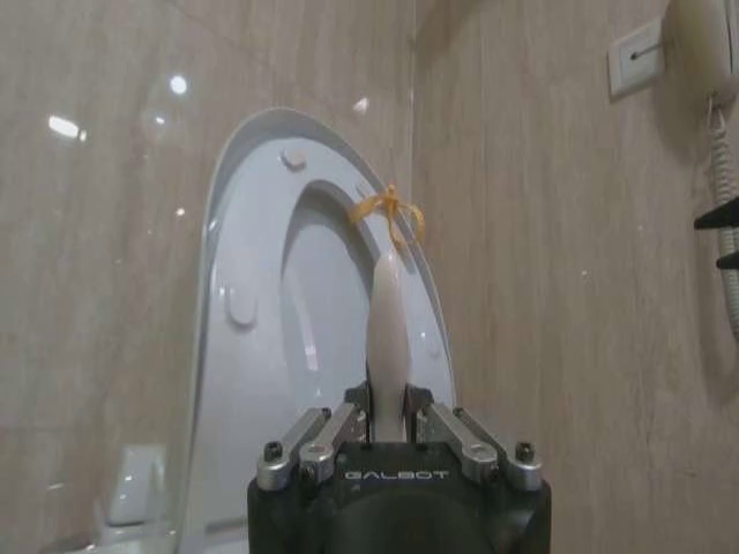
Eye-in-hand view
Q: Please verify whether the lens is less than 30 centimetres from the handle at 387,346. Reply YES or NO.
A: YES.
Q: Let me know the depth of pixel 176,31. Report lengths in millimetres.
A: Estimated at 727 millimetres.
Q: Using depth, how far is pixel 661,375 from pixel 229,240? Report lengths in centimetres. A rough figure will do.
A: It's about 69 centimetres.
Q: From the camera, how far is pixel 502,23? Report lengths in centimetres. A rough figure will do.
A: 97 centimetres.
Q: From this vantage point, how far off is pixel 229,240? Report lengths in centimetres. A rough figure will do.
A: It's about 42 centimetres away.
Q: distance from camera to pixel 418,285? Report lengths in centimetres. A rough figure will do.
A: 62 centimetres.
